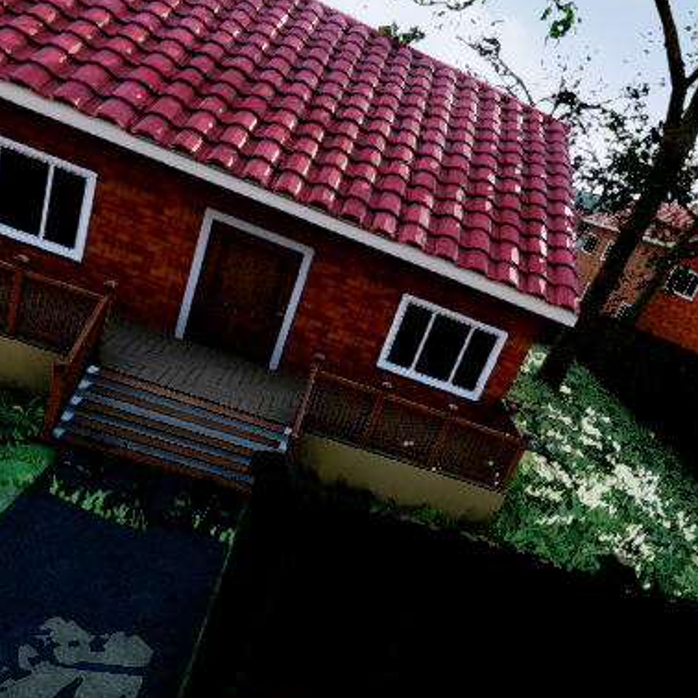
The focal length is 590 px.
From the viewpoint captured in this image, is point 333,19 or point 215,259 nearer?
point 215,259

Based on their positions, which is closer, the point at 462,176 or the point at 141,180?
the point at 141,180

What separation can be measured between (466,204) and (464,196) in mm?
174

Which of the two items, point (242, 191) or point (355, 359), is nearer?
point (242, 191)

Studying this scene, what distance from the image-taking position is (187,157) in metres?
9.24

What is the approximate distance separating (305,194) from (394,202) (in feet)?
4.70

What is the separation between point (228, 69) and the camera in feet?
35.5

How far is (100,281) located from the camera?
1047 cm

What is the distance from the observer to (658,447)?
17951 millimetres

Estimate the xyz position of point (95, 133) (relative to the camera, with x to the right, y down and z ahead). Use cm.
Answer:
(-343, -291, 921)

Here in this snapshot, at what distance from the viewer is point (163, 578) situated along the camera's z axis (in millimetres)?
6341

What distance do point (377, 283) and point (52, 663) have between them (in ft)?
23.2

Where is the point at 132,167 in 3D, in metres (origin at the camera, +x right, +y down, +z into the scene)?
(-3.19, -2.68, 9.93)

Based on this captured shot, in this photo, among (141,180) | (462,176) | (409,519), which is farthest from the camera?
(462,176)

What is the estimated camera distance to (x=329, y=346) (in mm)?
10637

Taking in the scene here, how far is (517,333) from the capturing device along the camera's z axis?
10.4 m

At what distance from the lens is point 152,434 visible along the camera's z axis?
27.5 ft

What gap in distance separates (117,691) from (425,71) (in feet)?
40.8

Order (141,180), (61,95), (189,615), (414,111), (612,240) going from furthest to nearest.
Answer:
(612,240), (414,111), (141,180), (61,95), (189,615)

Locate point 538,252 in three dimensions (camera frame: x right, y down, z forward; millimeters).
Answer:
(3329, -1658, 10189)

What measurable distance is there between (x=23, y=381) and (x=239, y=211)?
399cm

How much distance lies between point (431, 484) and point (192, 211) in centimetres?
573

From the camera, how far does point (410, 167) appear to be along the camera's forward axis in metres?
10.7
